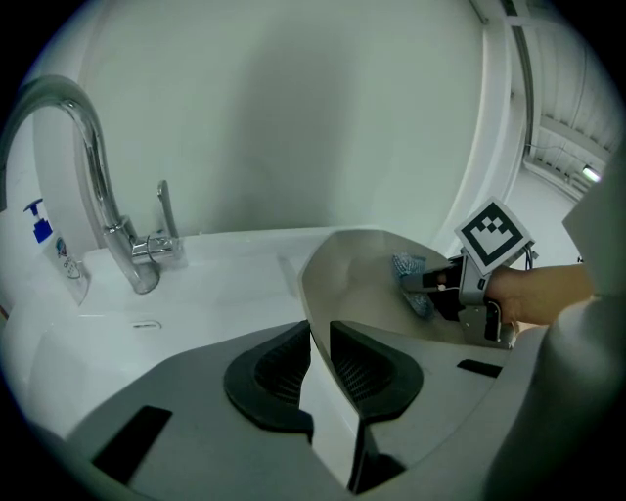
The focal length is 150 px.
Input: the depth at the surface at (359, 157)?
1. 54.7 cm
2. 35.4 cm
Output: 2.
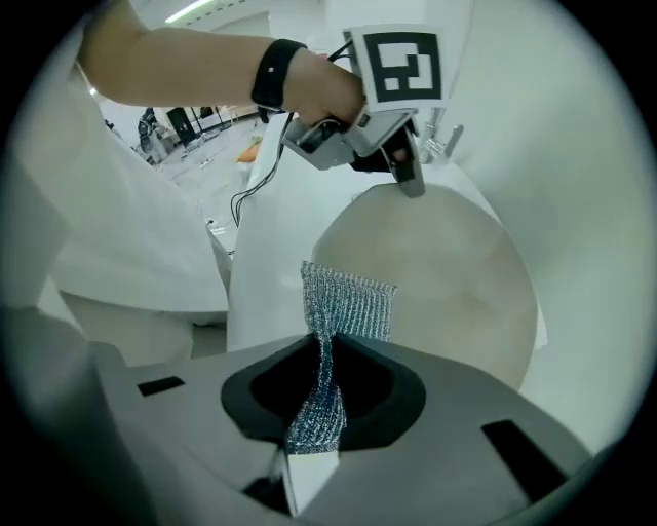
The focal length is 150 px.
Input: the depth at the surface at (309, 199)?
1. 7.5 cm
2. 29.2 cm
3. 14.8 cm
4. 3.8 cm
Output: 2.
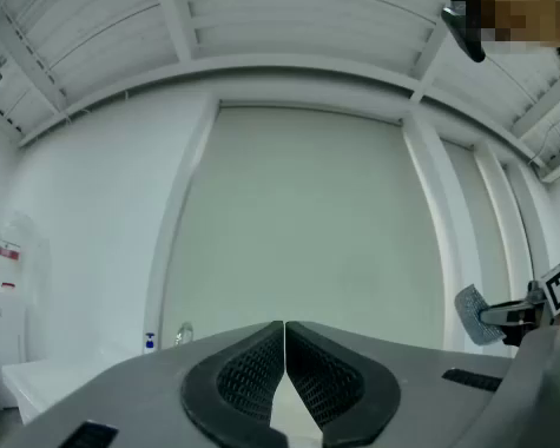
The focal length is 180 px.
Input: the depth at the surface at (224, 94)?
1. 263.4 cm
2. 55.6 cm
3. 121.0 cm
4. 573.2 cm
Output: 3.
